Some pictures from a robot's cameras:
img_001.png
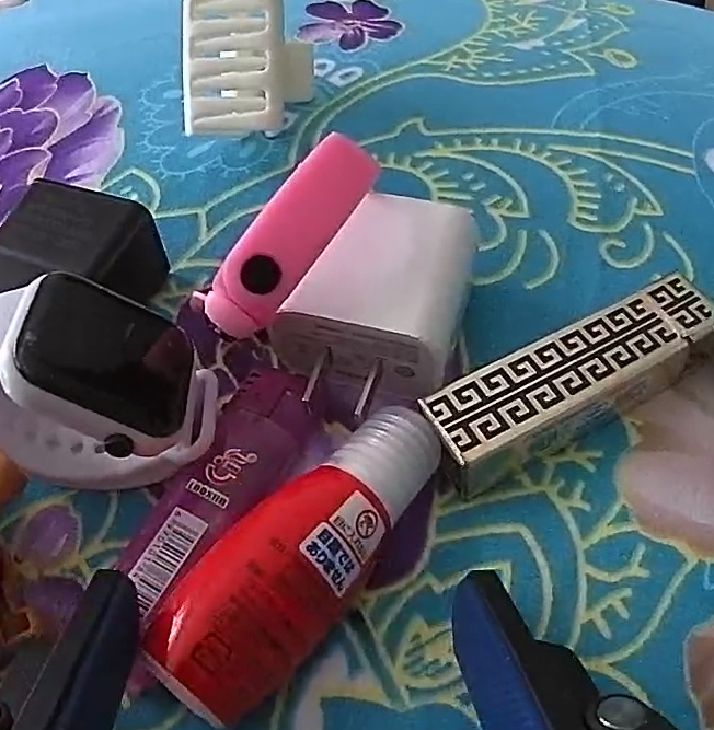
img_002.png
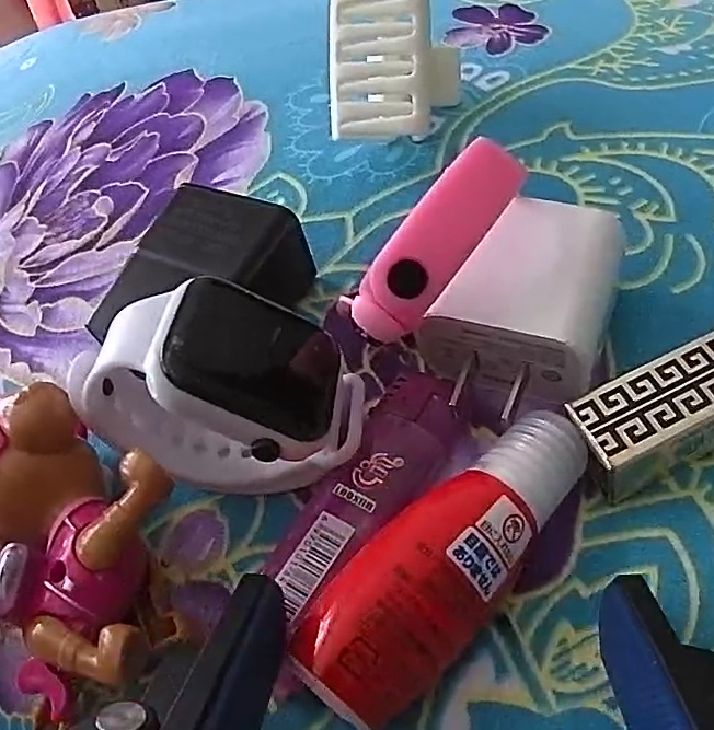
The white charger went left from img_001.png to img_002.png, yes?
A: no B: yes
A

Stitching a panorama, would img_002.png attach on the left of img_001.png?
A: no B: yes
B

